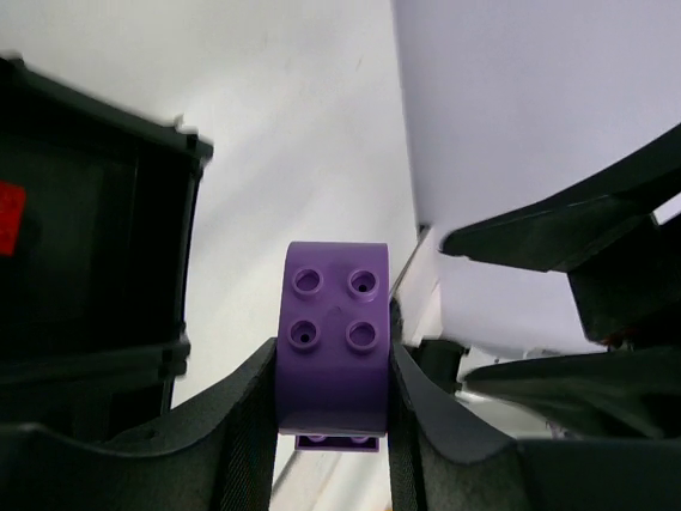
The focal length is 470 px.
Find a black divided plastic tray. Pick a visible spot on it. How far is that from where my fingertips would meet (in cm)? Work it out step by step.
Where the fingertips would meet: at (334, 346), depth ≈ 14.9 cm
Black divided plastic tray: at (86, 293), depth ≈ 27.9 cm
Forward = object depth - fingertip depth = 27.9 - 14.9 = 13.0 cm
Right of the fingertips ≈ -15.4 cm
Down from the fingertips ≈ -1.6 cm
Total distance = sqrt(forward^2 + right^2 + down^2) = sqrt(13.0^2 + (-15.4)^2 + (-1.6)^2) = 20.2 cm
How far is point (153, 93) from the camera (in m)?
0.302
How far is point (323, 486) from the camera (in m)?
0.637
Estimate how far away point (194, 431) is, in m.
0.078
